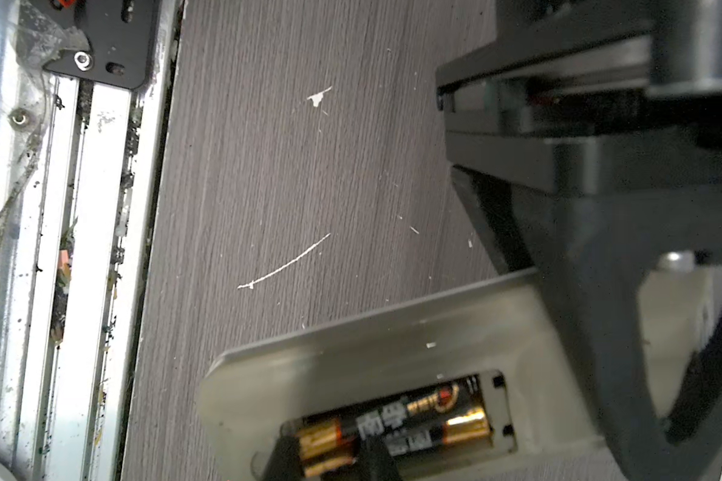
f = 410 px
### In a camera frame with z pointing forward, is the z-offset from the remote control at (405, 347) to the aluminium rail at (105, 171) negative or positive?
Positive.

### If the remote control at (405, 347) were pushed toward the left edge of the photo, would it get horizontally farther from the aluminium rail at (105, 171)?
No.

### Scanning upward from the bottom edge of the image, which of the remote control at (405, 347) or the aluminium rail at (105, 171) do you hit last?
The aluminium rail.

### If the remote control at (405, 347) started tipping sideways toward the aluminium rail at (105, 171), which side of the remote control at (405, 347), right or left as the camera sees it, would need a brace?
Left.

